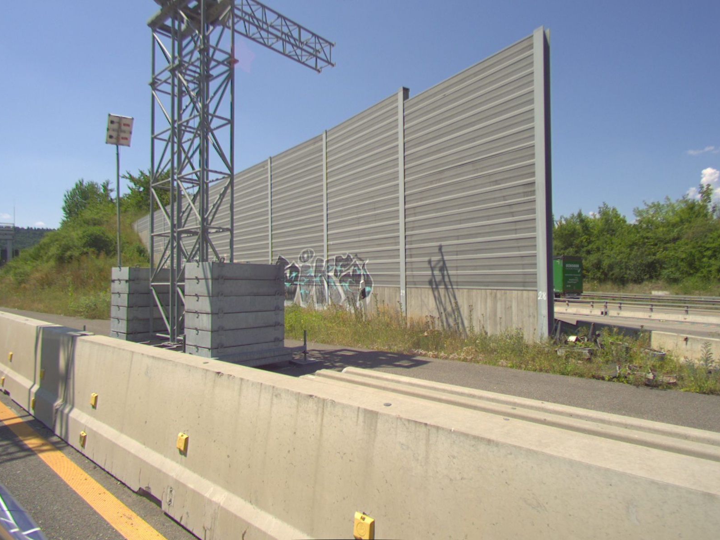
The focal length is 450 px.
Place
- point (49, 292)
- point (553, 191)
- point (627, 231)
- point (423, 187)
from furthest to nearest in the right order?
point (627, 231) → point (49, 292) → point (423, 187) → point (553, 191)

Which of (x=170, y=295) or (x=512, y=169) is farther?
(x=512, y=169)

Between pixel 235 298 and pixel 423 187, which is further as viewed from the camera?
pixel 423 187

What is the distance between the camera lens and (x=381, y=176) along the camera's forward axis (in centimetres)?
1220

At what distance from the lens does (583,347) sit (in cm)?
750

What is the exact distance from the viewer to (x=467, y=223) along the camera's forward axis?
967 cm

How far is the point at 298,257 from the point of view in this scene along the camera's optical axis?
16.2m

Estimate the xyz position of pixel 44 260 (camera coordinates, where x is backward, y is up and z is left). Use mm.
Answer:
(-28902, 601, 20615)

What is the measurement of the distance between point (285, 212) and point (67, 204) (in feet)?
183

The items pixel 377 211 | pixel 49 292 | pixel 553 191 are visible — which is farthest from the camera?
pixel 49 292

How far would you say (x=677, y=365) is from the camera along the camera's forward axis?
22.3 feet

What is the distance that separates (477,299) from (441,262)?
1.30 meters

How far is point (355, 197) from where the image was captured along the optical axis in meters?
13.3

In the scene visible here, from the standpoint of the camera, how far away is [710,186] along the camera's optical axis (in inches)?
1708

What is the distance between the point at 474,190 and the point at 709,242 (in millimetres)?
41414

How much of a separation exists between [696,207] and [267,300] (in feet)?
164

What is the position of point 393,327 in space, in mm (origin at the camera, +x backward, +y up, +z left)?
(-10160, -1257, -752)

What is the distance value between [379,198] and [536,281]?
5290 mm

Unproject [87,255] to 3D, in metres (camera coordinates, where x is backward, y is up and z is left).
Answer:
(-31.43, 0.99, 19.27)

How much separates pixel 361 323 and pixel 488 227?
3671mm

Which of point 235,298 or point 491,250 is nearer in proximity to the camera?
point 235,298

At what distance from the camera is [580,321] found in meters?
9.88

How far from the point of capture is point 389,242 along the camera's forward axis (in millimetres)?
11929
